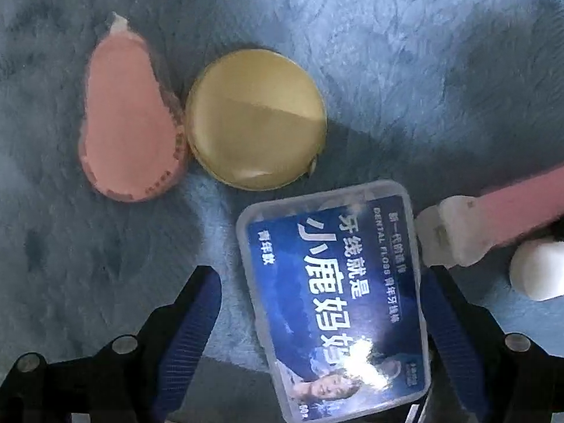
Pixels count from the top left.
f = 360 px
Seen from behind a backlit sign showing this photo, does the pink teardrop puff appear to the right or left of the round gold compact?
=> right
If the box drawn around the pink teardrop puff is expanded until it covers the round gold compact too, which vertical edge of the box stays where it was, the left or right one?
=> left
